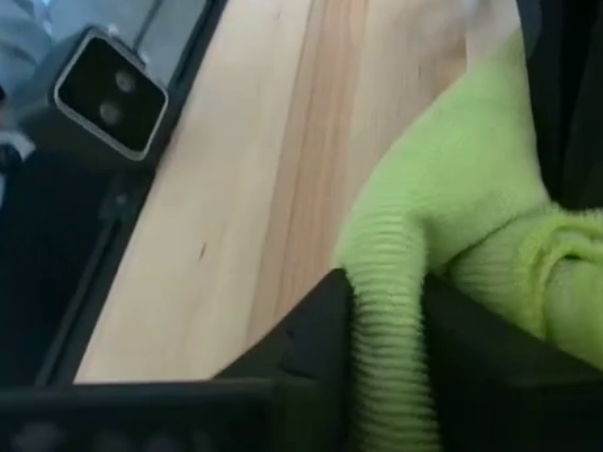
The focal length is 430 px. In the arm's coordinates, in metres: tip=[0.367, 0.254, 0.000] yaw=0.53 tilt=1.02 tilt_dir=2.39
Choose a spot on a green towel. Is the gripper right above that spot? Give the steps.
Green towel: pixel (458, 218)
Spot straight below the gripper: (387, 288)
Offset right in the image ~ 0.022 m
Offset up in the image ~ 0.010 m
Image right, in the arm's axes = (cos(yaw), sin(yaw)) = (cos(0.53), sin(0.53)) = (0.863, 0.506)
Image up, in the arm's axes = (-sin(yaw), cos(yaw)) = (-0.506, 0.863)
Move = offset right * image right + offset up * image up = 0.022 * (0.863, 0.506) + 0.010 * (-0.506, 0.863) = (0.014, 0.020) m
Goal = tip + move = (0.367, 0.254) + (0.014, 0.020) = (0.381, 0.274) m
Length of the move = sqrt(0.014**2 + 0.020**2) = 0.024 m
Lined up (within 0.02 m)? 0.024 >= 0.02, so no
